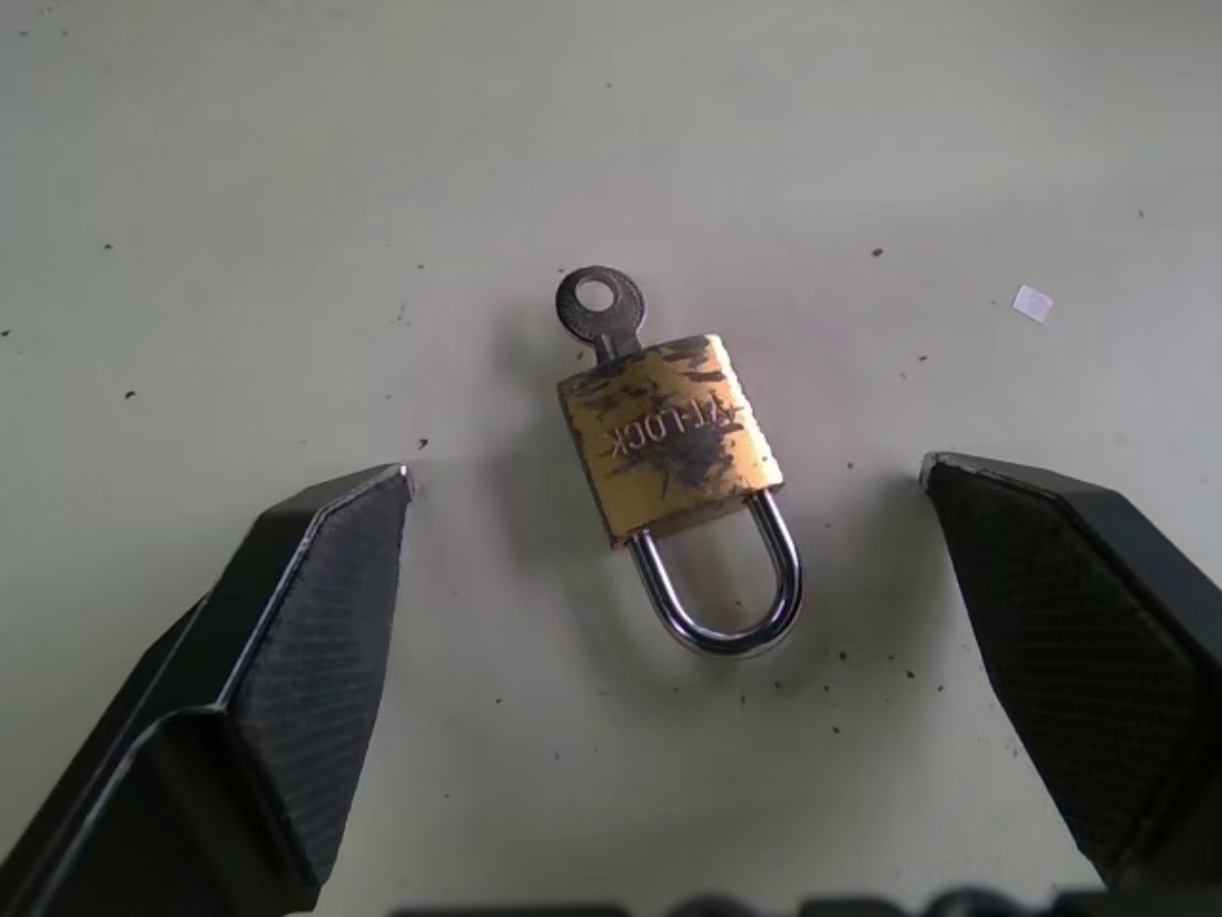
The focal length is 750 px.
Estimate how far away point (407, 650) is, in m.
0.097
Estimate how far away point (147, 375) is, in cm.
11.0
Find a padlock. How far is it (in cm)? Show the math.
Location: (669, 438)
Endpoints: (600, 269), (754, 654)
Apparent size = sqrt((754 - 600)^2 + (654 - 269)^2) = 415 px
Actual size ≈ 5.9 cm
Depth = focal length * actual size / apparent size = 750 * 5.9 / 415 = 10.7 cm
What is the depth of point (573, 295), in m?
0.110
